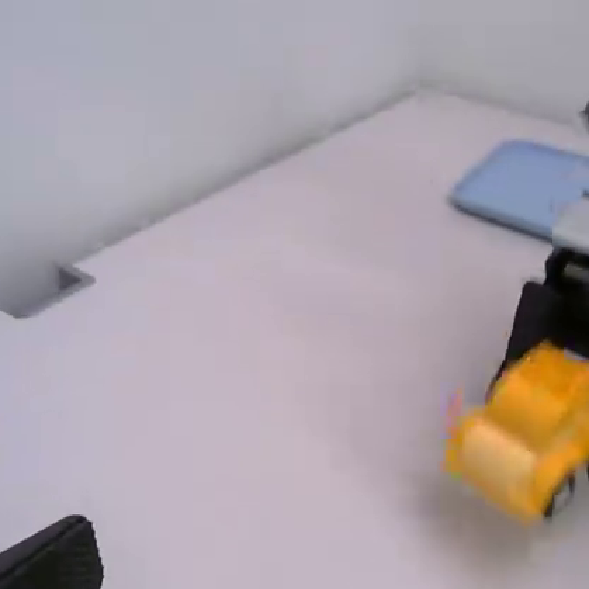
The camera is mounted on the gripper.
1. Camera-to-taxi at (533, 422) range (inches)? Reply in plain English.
The depth of the taxi at (533, 422) is 10.0 in.
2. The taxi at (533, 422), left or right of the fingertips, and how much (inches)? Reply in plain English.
Seen from the wrist camera, the taxi at (533, 422) is offset from the fingertips by 3.1 in right.
